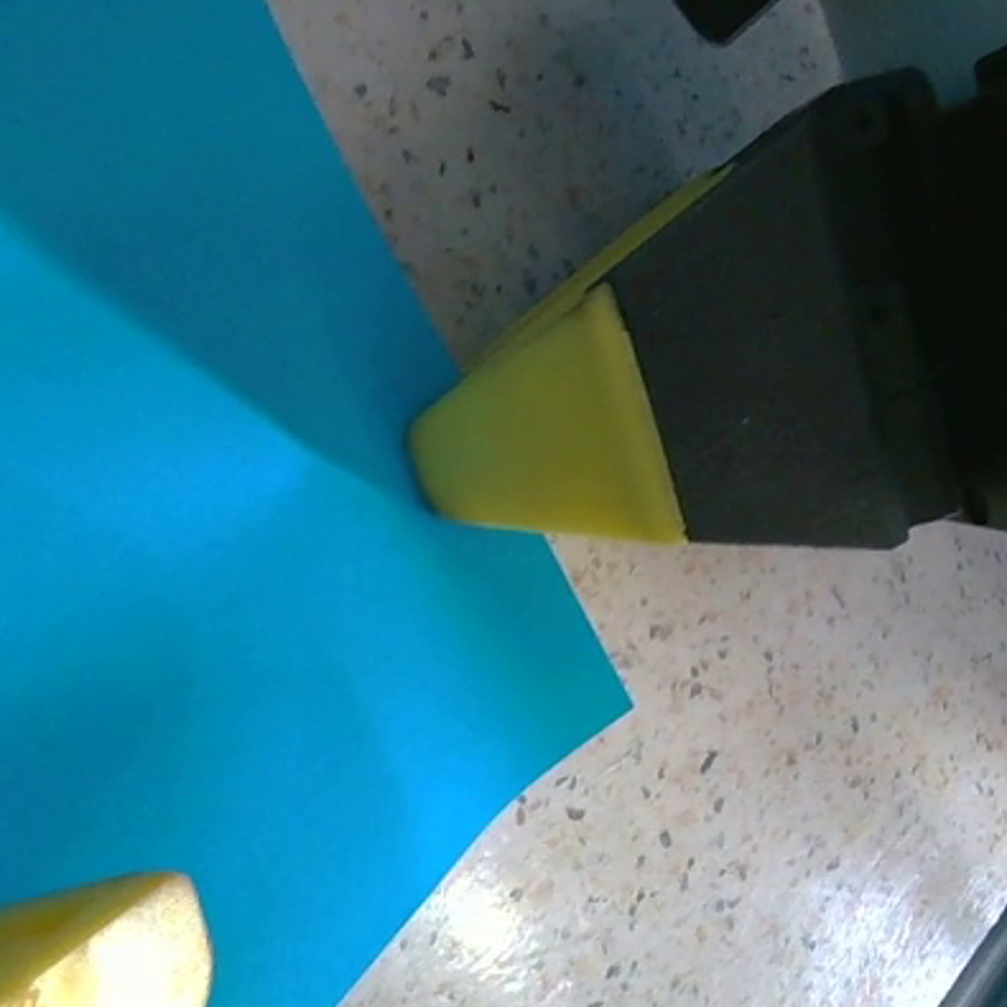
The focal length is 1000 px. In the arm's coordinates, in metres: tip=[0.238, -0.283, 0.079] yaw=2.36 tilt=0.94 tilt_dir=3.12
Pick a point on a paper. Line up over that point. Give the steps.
Paper: at (159, 623)
Going straight down, the gripper lands at: (329, 846)
Offset right in the image ≈ -0.025 m
Offset up in the image ≈ 0.030 m
Image right, in the arm's axes = (cos(yaw), sin(yaw)) = (cos(2.36), sin(2.36)) = (-0.710, 0.704)
Image up, in the arm's axes = (-sin(yaw), cos(yaw)) = (-0.704, -0.710)
Move = offset right × image right + offset up × image up = -0.025 × (-0.710, 0.704) + 0.030 × (-0.704, -0.710) = (-0.003, -0.039) m
Target = tip + move = (0.238, -0.283) + (-0.003, -0.039) = (0.235, -0.322) m
Length of the move = √((-0.003)² + (-0.039)²) = 0.039 m
Lined up to begin with (within 0.02 m)? 0.039 ≥ 0.02, so no
